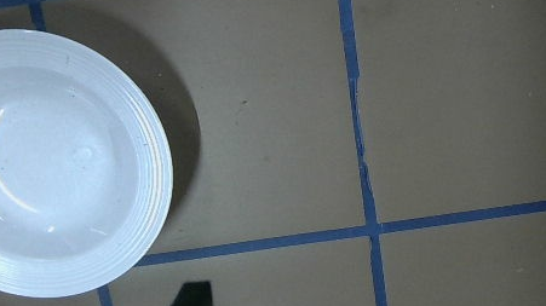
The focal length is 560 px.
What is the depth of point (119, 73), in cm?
42.7
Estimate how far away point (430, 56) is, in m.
0.465
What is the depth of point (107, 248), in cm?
46.4
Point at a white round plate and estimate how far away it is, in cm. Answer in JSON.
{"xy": [61, 166], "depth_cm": 47.0}
